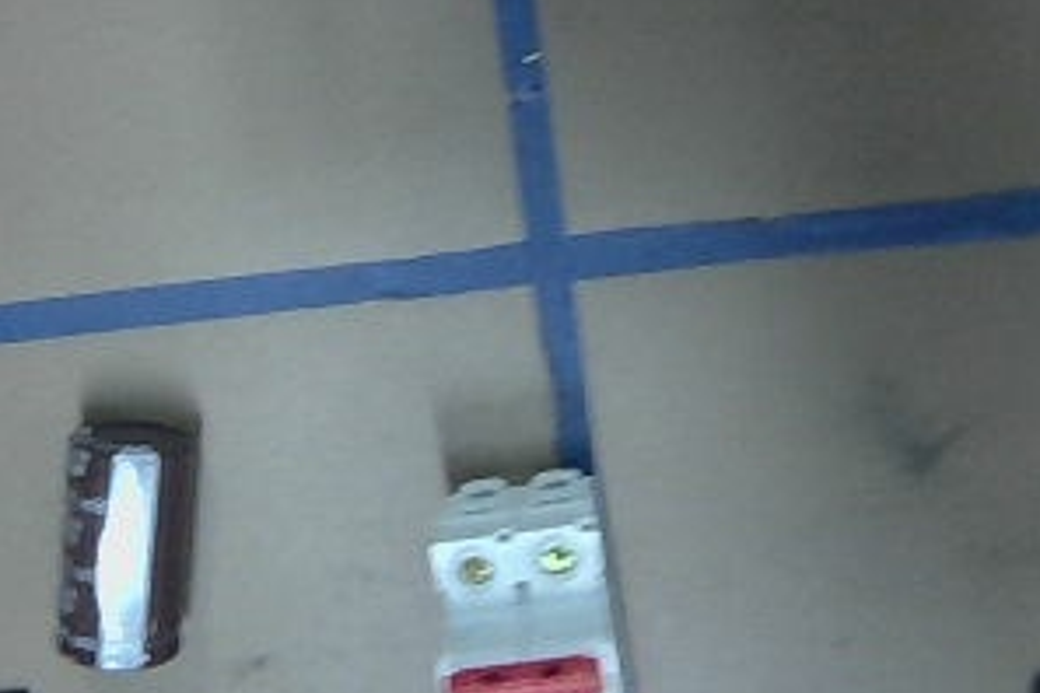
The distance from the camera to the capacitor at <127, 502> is 14.6 inches.
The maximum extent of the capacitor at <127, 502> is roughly 2.2 inches.
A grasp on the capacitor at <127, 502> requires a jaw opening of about 1.1 inches.
